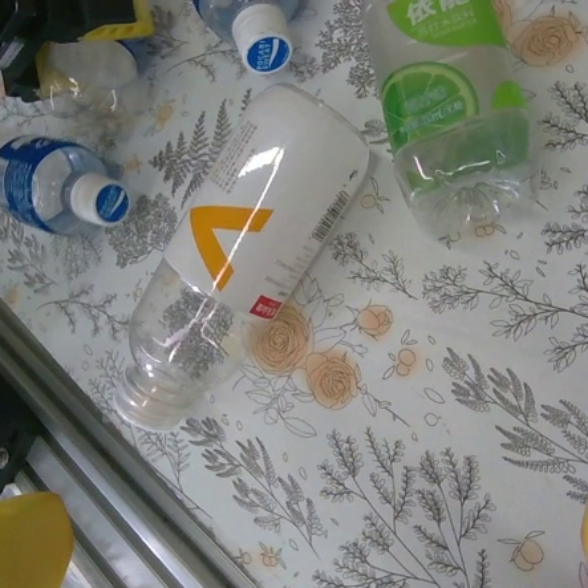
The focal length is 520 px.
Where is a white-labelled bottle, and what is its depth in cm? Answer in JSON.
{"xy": [244, 252], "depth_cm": 23.6}
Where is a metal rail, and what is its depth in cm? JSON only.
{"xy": [52, 398], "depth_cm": 37.2}
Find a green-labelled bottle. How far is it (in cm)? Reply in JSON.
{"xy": [450, 120], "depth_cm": 20.6}
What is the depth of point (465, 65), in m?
0.208
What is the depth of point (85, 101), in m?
0.369
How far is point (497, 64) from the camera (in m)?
0.206
